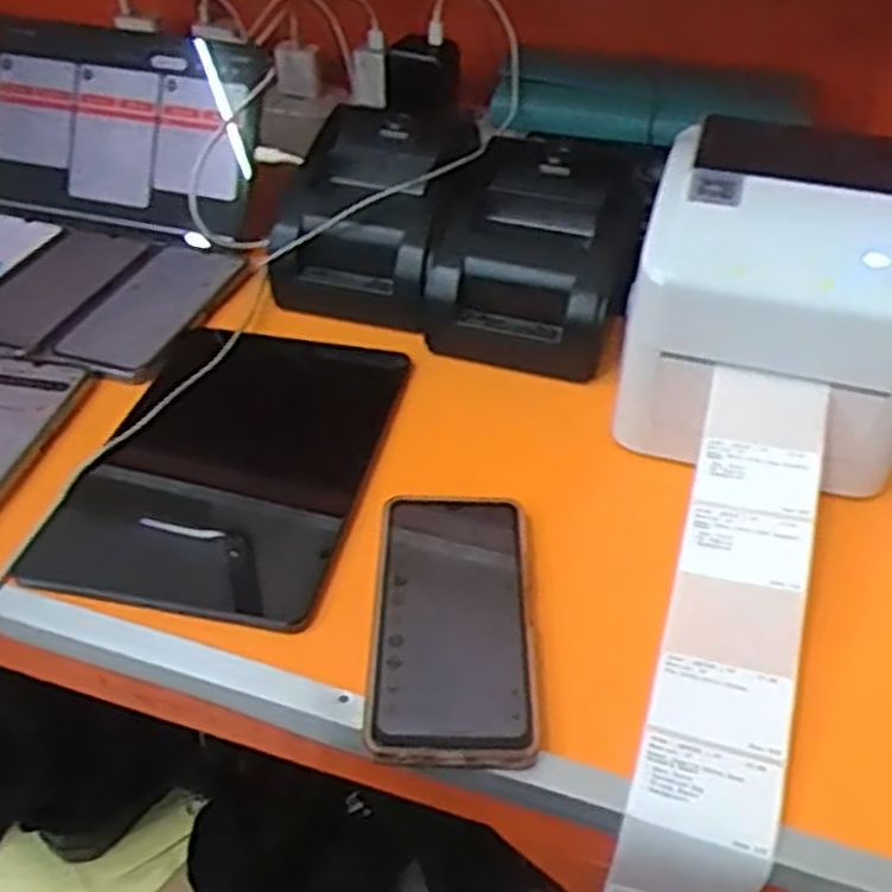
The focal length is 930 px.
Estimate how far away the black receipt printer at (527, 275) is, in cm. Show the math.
Opposite edges: (562, 140), (513, 370)
Real span across the view ≈ 17.1 cm
Span in the image = √((562 − 513)² + (370 − 140)²) = 235 px
Distance from the camera = focal length × real span ÷ span in the image = 930 × 17.1 ÷ 235 = 67.7 cm
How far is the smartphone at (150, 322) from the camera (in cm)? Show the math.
Opposite edges: (94, 371), (227, 254)
Real span across the view ≈ 13.3 cm
Span in the image = √((227 − 94)² + (371 − 254)²) = 177 px
Distance from the camera = focal length × real span ÷ span in the image = 930 × 13.3 ÷ 177 = 69.9 cm
